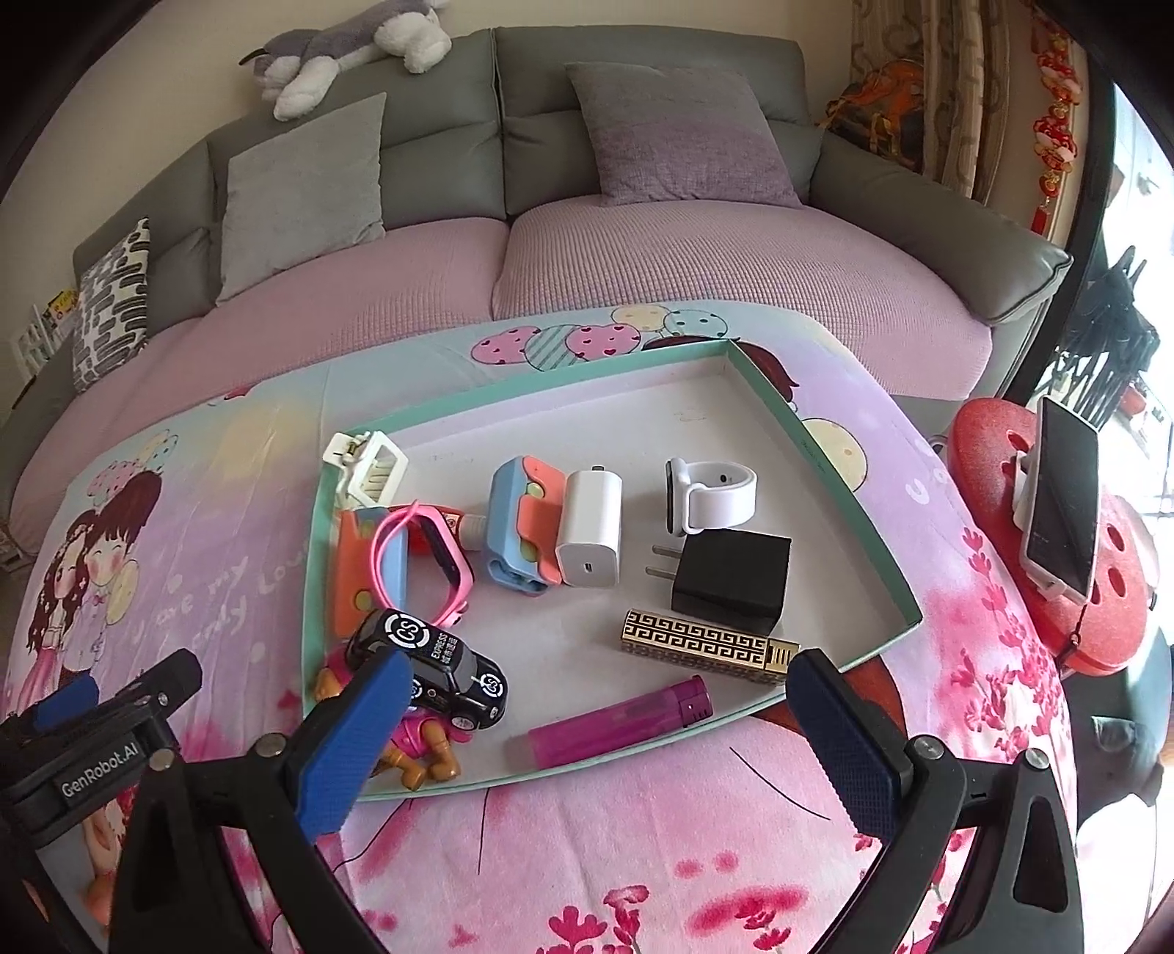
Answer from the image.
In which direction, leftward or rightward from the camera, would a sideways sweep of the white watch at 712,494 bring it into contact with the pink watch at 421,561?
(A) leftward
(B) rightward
A
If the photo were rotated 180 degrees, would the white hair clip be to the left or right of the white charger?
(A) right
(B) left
A
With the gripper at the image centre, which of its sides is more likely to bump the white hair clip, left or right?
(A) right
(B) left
B
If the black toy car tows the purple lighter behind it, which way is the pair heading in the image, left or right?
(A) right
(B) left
B
